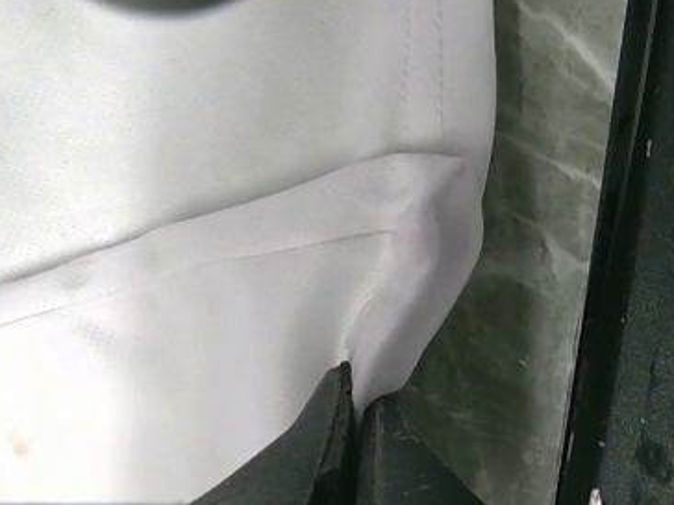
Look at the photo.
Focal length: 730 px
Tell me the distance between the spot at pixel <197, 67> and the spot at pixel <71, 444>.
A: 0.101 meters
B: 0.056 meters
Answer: A
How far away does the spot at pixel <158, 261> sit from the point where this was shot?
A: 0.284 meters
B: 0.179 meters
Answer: B
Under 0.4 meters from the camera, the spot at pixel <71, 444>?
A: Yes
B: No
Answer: A
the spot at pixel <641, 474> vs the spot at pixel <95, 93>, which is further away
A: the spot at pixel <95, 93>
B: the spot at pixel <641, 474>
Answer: A
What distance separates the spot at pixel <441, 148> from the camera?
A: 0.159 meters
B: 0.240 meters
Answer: A
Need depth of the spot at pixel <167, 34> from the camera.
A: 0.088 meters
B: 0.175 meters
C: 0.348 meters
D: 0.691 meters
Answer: B
